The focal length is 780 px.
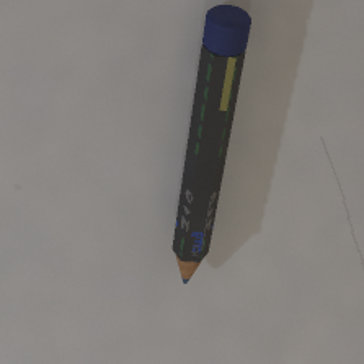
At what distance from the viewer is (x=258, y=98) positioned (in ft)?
0.656

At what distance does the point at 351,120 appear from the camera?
0.669 feet

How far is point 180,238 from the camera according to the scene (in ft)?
0.720

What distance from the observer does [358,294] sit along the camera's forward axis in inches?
9.67

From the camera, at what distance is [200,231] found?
0.215 metres
